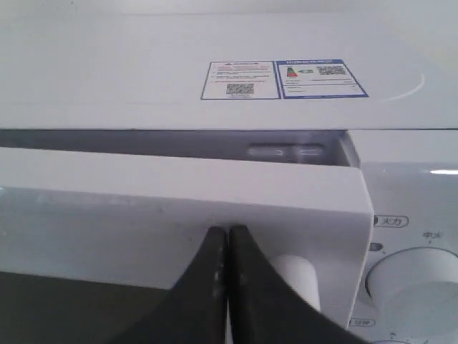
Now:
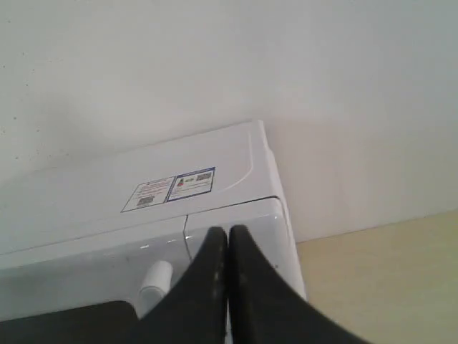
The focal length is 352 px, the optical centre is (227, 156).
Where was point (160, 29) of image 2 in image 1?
out of view
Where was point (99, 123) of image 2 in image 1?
out of view
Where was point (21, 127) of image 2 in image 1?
out of view
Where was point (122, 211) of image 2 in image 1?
[202, 97]
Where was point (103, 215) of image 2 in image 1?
[168, 98]
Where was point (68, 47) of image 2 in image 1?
out of view
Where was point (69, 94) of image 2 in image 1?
out of view
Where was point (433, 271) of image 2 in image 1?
out of view
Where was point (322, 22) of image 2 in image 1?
out of view
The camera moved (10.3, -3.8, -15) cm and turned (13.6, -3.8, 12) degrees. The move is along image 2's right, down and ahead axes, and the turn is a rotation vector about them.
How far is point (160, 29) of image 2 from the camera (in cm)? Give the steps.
Same point in image 1: out of view, so can't triangulate
Depth ≈ 52.5 cm
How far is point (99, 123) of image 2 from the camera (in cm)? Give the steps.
Same point in image 1: out of view, so can't triangulate
Depth ≈ 58.3 cm
